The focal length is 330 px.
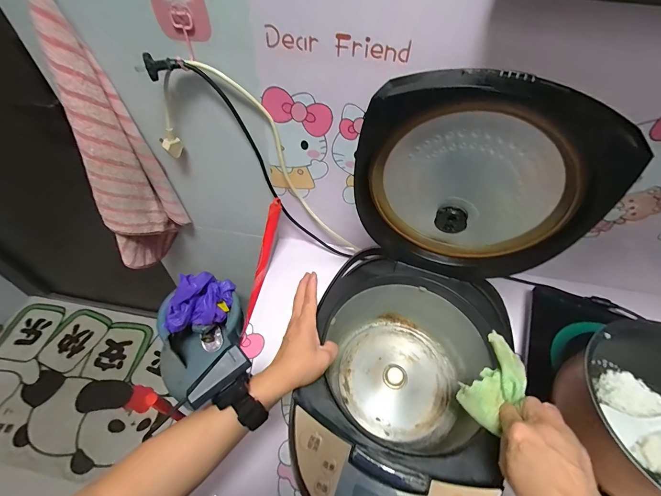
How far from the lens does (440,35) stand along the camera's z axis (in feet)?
1.288

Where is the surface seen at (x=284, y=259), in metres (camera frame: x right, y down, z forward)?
(-0.095, 0.024, 0.671)

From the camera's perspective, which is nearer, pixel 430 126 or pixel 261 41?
pixel 430 126

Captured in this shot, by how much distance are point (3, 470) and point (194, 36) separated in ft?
5.053

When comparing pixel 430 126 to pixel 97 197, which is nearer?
pixel 430 126

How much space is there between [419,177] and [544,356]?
0.383m

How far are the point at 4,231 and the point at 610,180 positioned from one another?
145.8 cm

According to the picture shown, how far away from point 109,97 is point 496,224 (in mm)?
610

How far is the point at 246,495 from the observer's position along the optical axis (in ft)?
1.473

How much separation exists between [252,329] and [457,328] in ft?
1.167

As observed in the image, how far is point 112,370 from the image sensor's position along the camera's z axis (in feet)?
4.130

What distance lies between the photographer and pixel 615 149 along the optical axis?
0.285m

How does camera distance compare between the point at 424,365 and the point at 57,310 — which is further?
the point at 57,310

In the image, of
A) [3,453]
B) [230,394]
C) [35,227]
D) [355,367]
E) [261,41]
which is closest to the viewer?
[230,394]

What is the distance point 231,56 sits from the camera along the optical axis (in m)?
0.458

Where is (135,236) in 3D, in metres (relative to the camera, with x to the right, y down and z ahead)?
(-0.375, -0.023, 0.626)

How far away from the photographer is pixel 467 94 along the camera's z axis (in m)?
0.305

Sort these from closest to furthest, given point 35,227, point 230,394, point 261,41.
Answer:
point 230,394
point 261,41
point 35,227

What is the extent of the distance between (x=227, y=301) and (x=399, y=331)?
0.413 m

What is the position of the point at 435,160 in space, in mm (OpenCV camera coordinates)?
(123, -103, 382)

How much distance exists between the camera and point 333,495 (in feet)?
1.025

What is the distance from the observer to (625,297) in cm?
67.8

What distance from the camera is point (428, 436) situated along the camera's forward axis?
0.454 m
